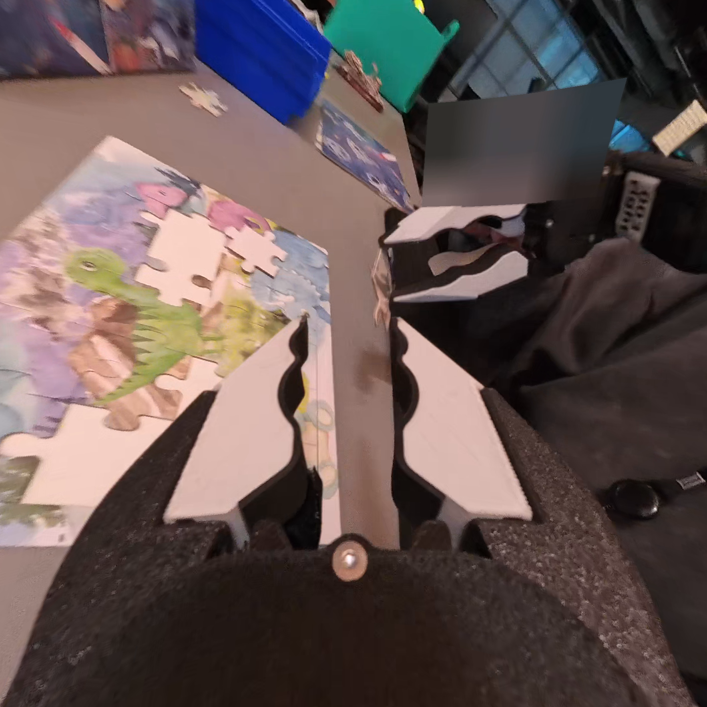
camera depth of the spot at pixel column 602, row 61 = 449.0 cm
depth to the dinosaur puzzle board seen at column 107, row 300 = 19.8 cm
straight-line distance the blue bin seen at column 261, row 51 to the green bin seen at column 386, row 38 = 102.8 cm
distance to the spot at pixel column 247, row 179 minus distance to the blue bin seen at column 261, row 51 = -8.0 cm
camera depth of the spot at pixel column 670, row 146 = 261.5 cm
